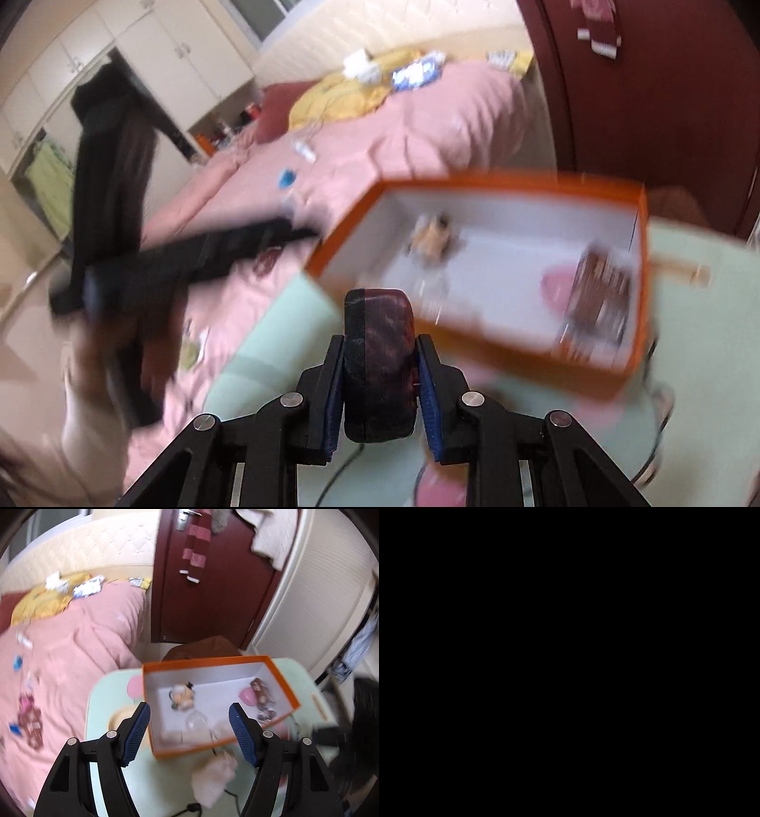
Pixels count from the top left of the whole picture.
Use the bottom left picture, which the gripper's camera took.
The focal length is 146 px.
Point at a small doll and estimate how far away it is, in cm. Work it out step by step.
Location: (182, 696)
Opposite edges: (180, 684), (184, 710)
Apparent size = sqrt((184 - 180)^2 + (710 - 684)^2) = 26 px
Real size ≈ 4.1 cm
Depth = focal length * real size / apparent size = 146 * 4.1 / 26 = 23.0 cm
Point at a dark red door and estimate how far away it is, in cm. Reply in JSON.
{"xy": [208, 592], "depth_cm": 80.7}
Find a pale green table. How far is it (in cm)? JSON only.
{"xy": [111, 689], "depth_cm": 24.2}
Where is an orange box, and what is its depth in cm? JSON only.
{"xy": [281, 683], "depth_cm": 23.9}
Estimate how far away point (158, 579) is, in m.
0.71
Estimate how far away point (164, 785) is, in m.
0.15
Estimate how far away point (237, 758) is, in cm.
18.6
